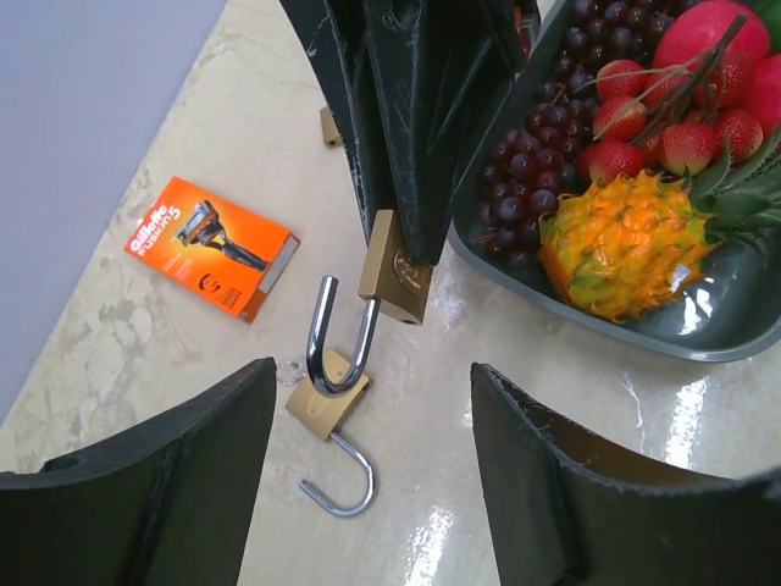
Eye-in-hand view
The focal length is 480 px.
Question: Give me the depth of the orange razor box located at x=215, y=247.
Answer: Roughly 48 centimetres from the viewpoint.

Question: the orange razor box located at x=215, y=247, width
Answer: Looks like 10 centimetres.

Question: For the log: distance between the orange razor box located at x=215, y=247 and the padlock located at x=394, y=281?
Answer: Somewhere around 37 centimetres.

